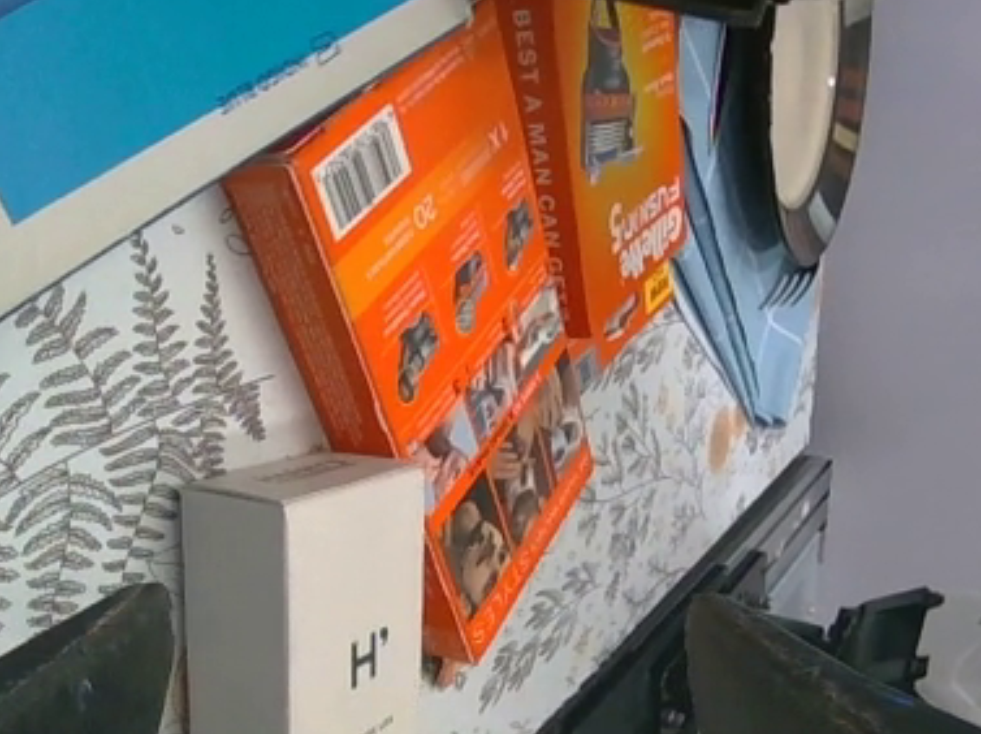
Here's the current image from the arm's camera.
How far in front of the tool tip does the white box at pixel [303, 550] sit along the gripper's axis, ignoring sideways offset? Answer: ~53 mm
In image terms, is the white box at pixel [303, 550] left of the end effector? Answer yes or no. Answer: Yes
